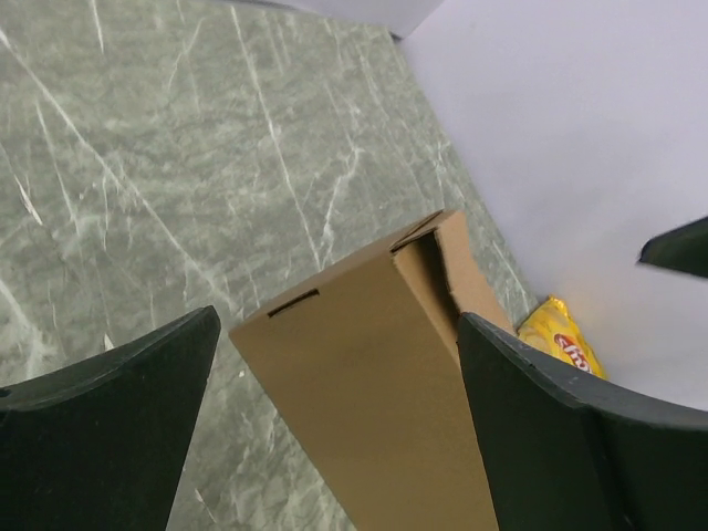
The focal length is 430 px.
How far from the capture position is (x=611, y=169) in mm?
636

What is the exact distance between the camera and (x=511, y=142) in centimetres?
70.4

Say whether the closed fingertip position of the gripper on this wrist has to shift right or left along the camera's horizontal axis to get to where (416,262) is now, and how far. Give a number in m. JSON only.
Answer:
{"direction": "right", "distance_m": 0.036}

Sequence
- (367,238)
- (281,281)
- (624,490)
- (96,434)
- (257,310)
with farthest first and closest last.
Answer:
1. (367,238)
2. (281,281)
3. (257,310)
4. (96,434)
5. (624,490)

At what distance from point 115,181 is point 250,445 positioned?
0.215 meters

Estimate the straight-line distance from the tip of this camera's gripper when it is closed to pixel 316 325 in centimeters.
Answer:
11.4

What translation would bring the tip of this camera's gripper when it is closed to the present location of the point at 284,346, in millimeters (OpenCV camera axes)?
(-40, 35, 143)

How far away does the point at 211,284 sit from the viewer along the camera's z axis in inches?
13.26

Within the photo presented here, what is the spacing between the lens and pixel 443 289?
0.697ft

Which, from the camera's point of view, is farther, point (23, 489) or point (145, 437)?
point (145, 437)

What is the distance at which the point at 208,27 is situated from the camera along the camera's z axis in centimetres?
43.4

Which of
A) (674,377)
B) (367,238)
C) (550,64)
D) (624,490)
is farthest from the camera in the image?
(674,377)

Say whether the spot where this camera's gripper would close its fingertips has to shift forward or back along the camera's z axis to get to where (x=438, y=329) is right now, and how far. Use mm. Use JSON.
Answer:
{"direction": "forward", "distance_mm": 59}

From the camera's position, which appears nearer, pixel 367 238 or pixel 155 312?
pixel 155 312

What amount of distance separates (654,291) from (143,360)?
0.761 m

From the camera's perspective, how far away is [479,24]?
2.205ft

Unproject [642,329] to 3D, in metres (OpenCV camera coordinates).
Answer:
(0.465, 0.098, 0.688)

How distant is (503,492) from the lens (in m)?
0.102

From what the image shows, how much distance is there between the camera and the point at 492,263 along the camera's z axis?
66.1 centimetres

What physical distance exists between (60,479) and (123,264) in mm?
254

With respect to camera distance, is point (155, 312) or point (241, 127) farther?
point (241, 127)

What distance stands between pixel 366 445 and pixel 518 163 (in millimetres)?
575

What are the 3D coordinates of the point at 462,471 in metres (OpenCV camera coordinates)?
(0.063, 0.116, 0.246)

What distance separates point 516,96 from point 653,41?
0.181 meters

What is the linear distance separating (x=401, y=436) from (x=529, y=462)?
0.186m

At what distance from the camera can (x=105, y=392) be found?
83mm

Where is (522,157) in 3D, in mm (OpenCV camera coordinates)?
(277, -180, 701)
